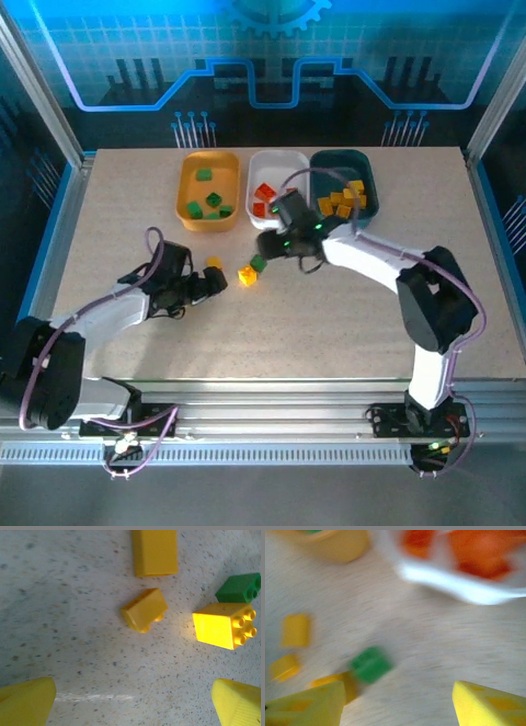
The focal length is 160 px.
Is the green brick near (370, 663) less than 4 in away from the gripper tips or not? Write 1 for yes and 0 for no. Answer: 1
